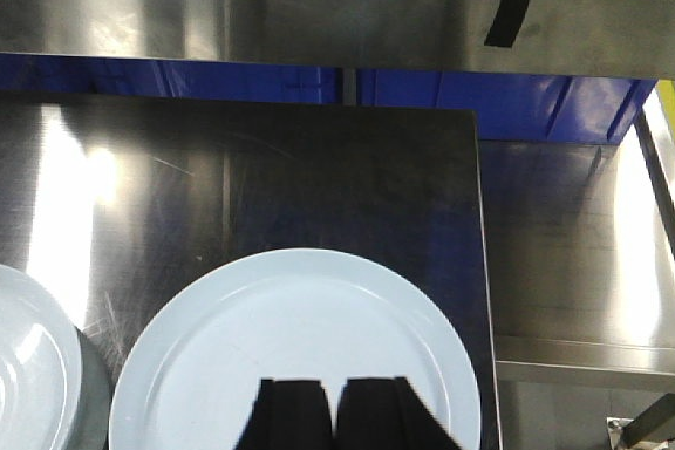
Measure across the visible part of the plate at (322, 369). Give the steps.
Actual size ≈ 18.3 cm
Edge pixels: (109, 437), (452, 329)
Size in the image = √((452 - 109)² + (437 - 329)²) = 360 px
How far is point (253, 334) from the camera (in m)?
0.332
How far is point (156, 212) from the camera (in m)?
0.390
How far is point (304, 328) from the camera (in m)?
0.334
